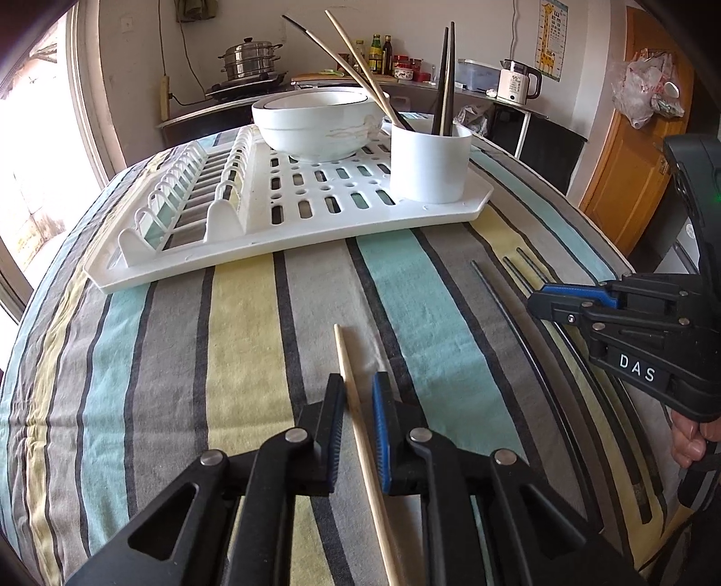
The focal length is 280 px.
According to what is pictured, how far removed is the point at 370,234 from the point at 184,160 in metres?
0.27

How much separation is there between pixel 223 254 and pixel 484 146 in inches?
16.99

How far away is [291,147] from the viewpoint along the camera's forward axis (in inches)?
9.44

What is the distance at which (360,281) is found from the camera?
169 mm

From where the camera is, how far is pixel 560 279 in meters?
0.18

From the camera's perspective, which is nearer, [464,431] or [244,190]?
[464,431]

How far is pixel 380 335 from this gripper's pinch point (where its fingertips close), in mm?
29

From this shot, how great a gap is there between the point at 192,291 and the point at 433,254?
0.17 metres

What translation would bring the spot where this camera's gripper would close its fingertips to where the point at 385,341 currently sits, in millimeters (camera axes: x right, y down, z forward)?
(16, -18, 13)

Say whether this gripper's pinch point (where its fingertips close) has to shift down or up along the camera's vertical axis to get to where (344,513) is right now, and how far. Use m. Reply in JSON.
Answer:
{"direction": "down", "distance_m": 0.049}

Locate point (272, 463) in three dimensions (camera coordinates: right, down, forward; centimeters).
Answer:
(-2.2, 4.1, 6.4)

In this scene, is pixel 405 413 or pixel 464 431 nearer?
pixel 405 413

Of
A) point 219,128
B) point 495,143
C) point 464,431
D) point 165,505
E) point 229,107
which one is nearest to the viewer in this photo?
point 165,505

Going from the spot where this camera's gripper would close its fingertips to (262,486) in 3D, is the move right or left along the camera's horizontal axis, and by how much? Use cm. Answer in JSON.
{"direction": "left", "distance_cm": 2.3}

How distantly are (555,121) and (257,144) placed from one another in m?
2.04

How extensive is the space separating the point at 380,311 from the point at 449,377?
5.3 cm

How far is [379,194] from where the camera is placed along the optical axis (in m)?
0.23

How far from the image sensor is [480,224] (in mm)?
215

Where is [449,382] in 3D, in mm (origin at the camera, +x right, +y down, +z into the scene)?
(46, 36, 129)

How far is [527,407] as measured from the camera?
119 mm

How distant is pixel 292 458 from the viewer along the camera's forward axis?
0.07m

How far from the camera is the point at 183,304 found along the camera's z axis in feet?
0.51

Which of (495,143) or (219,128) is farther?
(495,143)

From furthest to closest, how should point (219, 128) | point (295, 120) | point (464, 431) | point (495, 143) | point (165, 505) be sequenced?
point (495, 143) > point (219, 128) > point (295, 120) > point (464, 431) > point (165, 505)

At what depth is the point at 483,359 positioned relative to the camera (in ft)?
0.45

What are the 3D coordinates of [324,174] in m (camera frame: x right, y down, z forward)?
(-0.032, -0.138, 0.257)

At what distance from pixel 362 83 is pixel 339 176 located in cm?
10.0
